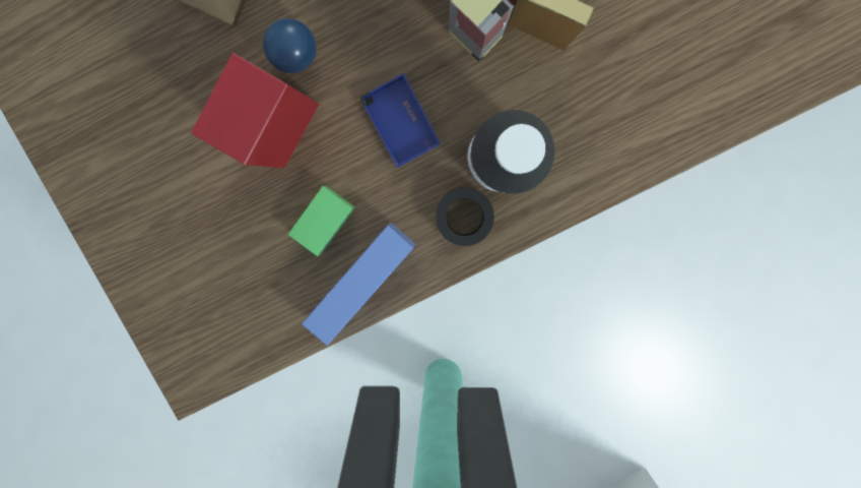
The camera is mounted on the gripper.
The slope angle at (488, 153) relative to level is 60 degrees.
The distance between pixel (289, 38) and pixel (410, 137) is 12.5 cm.
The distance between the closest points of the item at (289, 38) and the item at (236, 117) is 0.7 cm.
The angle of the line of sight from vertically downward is 7 degrees.
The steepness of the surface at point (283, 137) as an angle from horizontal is 90 degrees.
